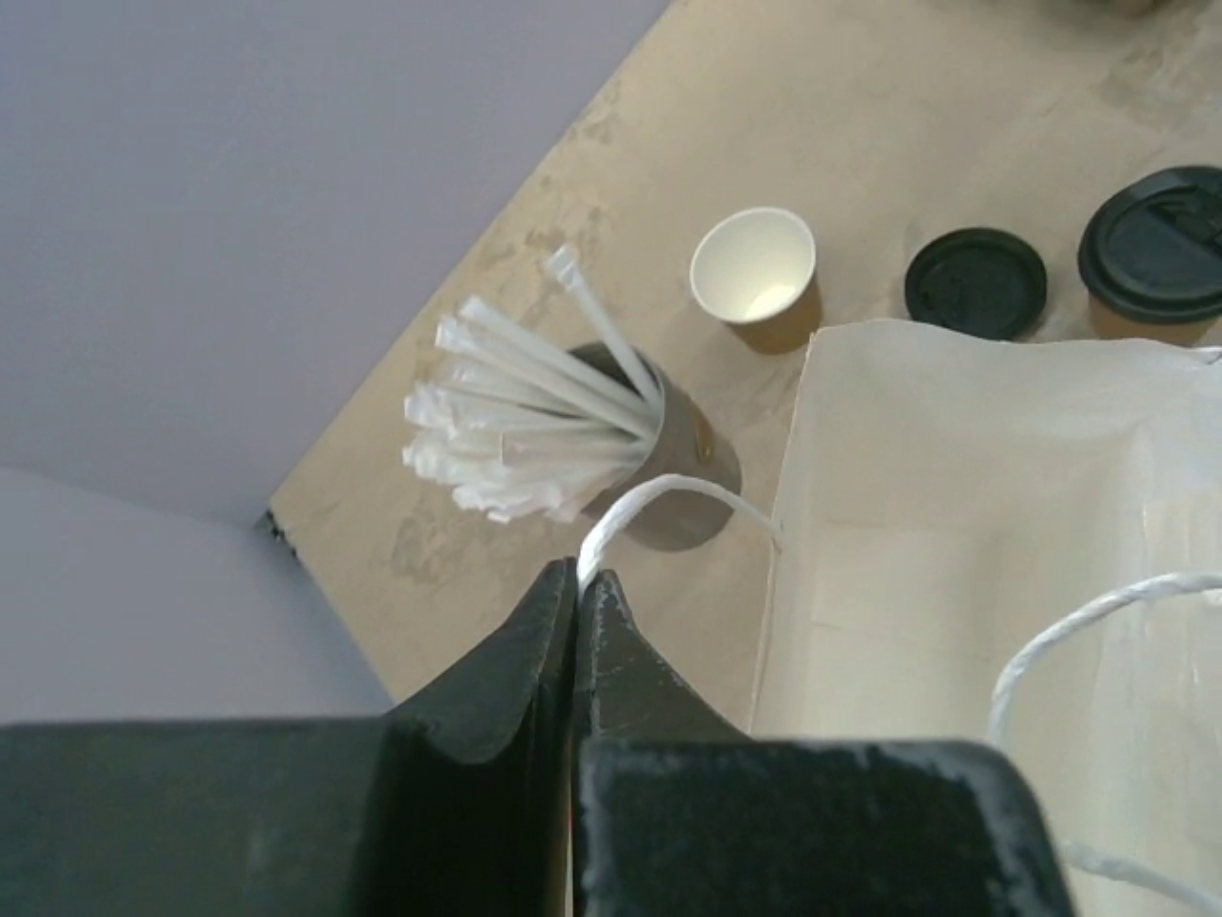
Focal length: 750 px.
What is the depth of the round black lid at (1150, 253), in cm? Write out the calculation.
Actual size ~ 8.2 cm
Opposite edges: (1150, 176), (1150, 321)
Size in pixels = 321 - 176 = 145 px
Distance = focal length * actual size / size in pixels = 750 * 8.2 / 145 = 42.4 cm
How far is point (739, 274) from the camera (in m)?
0.560
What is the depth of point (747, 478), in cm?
56.2
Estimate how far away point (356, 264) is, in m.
0.694
